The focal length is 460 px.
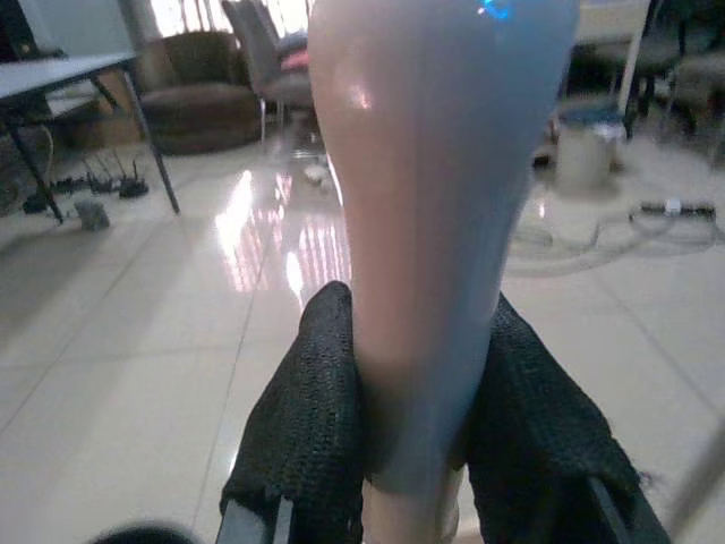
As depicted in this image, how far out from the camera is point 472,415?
2.78 inches

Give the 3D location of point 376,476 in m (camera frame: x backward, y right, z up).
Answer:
(-0.077, 0.002, -0.034)

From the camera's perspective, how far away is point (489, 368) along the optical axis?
69mm

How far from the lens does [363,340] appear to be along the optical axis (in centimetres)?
6.5

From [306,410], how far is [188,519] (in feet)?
3.05

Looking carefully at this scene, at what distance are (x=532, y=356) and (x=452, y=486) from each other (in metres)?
0.03

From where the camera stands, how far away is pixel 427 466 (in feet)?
0.24

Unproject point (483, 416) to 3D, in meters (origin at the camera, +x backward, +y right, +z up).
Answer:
(-0.069, 0.017, -0.021)

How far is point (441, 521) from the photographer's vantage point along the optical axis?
0.09m

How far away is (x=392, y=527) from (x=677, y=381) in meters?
1.14

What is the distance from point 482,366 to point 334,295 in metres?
0.03

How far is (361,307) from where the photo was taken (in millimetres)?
62

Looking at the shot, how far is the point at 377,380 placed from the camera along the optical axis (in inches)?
2.57

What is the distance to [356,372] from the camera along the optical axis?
0.213 feet

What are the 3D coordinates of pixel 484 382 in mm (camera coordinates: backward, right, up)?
(-70, 18, -16)

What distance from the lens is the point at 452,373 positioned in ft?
0.21

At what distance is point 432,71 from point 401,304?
29 millimetres
